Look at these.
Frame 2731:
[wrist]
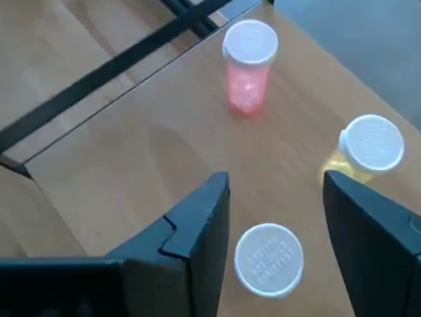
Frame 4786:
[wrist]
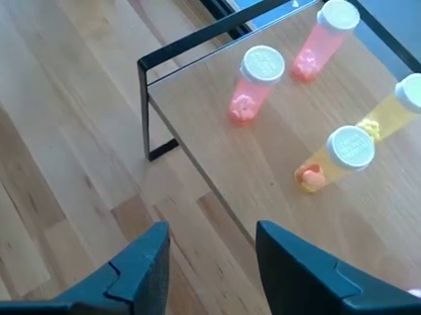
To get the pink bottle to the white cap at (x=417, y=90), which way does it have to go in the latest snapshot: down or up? down
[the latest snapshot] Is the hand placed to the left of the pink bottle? yes
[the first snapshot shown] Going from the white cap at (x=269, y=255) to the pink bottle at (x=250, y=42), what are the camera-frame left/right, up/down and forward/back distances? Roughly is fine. left by 7 mm, up by 90 mm, forward by 40 mm
